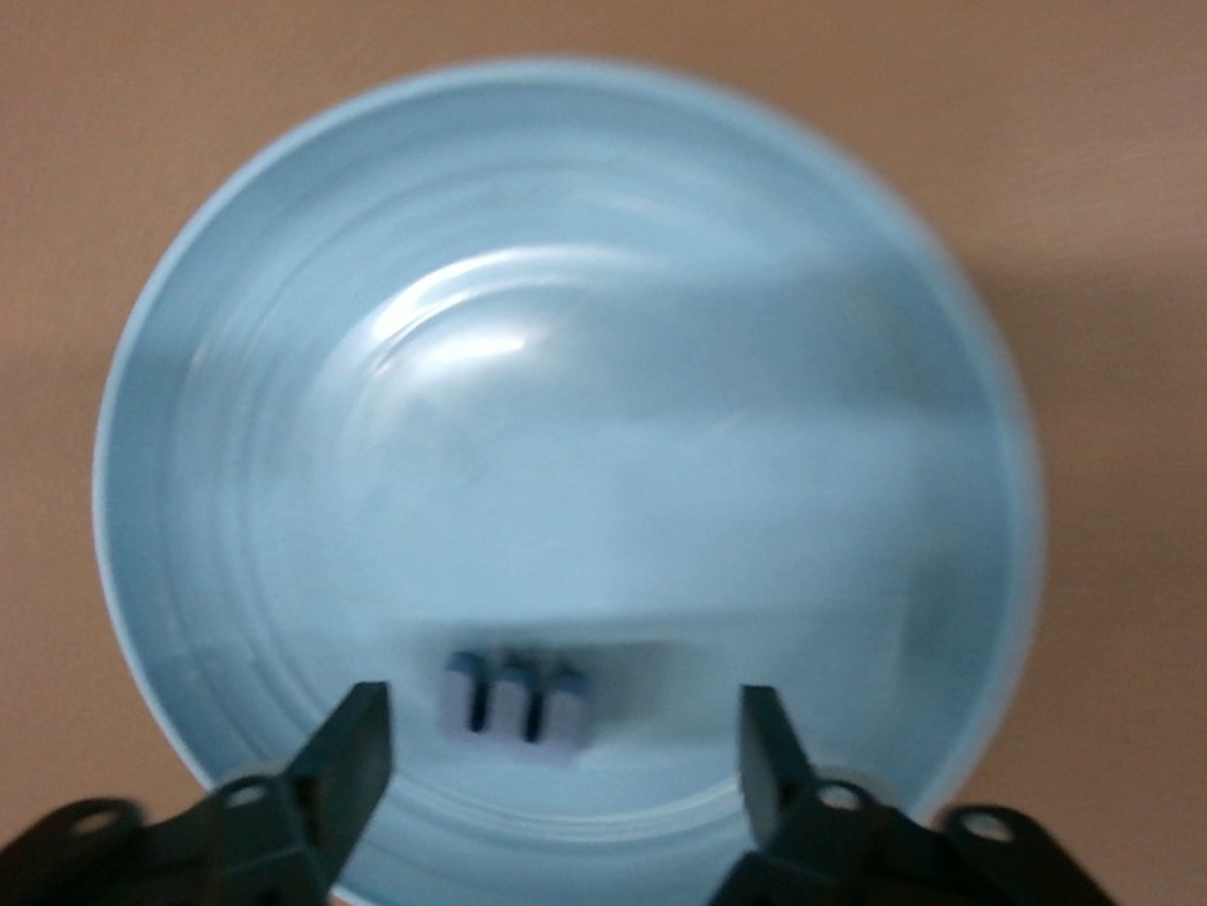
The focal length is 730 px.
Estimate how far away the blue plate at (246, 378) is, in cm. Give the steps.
Physical size ≈ 21.5 cm
Edges: (95, 484), (1040, 484)
Size in pixels = 1040 - 95 = 945 px
Distance from the camera = focal length * physical size / size in pixels = 730 * 21.5 / 945 = 16.6 cm
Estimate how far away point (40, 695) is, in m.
0.205
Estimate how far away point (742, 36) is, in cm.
15.5
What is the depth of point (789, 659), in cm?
17.6
